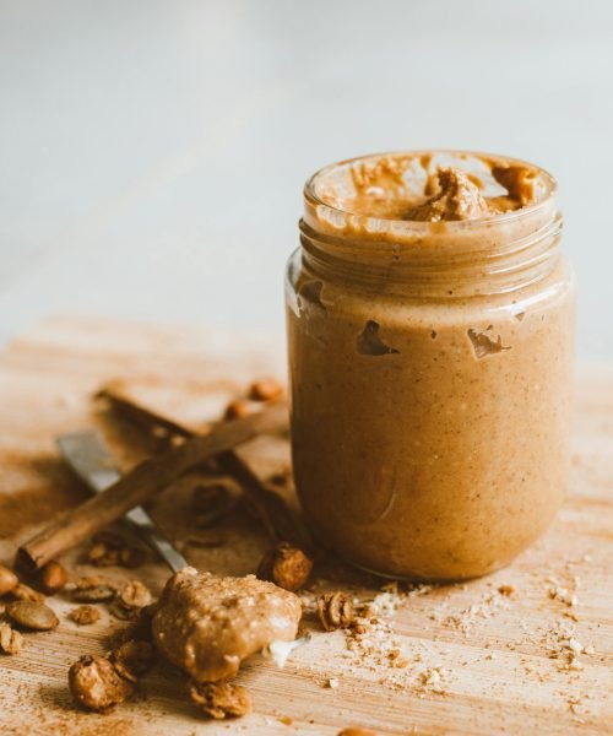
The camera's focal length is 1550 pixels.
narrower than 9.4 cm, the creamy peanut butter in jar at (429,361)? (Y/N)

Y

how wide the cinnamon stick at (145,485) is in centimetres?

0.8

i need the depth for the metal spoon at (107,475)
Answer in centimetres.

40.7

how long is the thing, the creamy peanut butter in jar at (429,361)
Answer in centimetres.

9.4

